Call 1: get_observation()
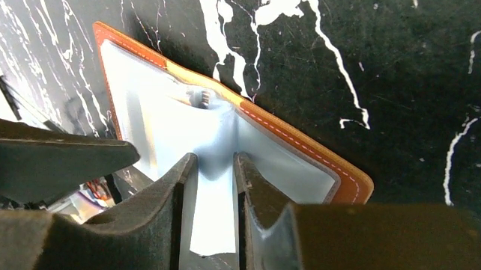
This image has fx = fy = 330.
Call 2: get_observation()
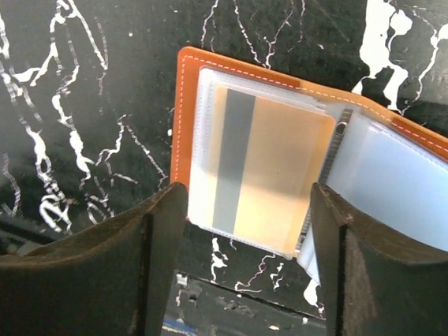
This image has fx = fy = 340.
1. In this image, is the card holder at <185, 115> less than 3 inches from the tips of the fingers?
Yes.
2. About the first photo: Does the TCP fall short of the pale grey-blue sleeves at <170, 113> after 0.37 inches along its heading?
Yes.
